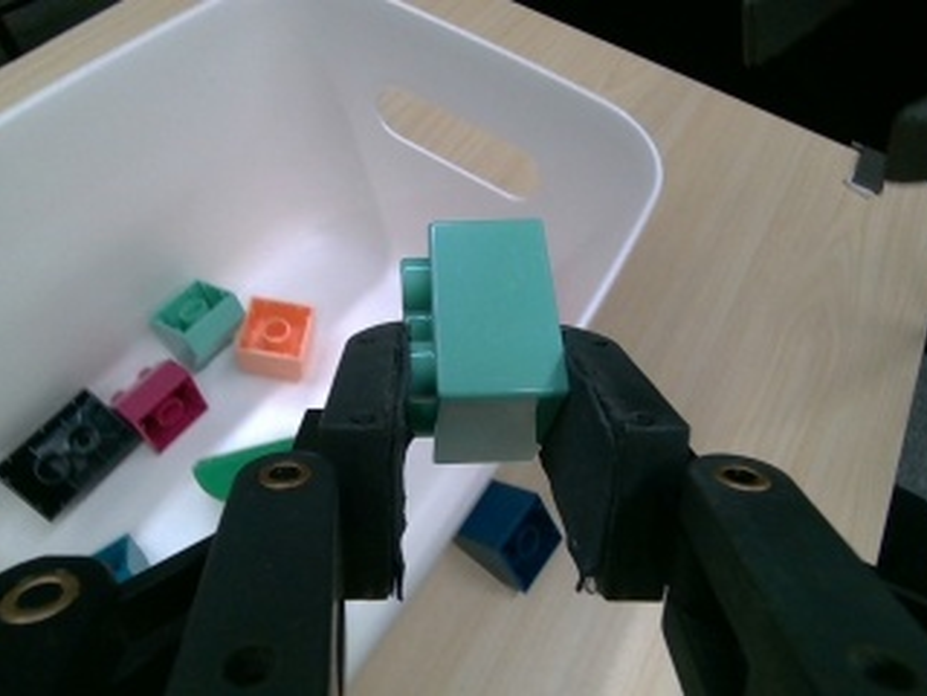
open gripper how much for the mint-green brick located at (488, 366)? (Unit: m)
0.020 metres.
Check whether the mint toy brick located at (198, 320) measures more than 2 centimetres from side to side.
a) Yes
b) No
a) Yes
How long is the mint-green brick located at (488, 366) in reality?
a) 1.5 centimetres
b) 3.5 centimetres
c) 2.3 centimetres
b) 3.5 centimetres
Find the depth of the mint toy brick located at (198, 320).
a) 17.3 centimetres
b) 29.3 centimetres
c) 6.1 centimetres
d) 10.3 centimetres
b) 29.3 centimetres
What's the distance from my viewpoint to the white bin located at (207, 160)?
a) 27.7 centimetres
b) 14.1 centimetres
a) 27.7 centimetres
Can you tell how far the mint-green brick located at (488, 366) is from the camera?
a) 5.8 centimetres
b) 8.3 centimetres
b) 8.3 centimetres
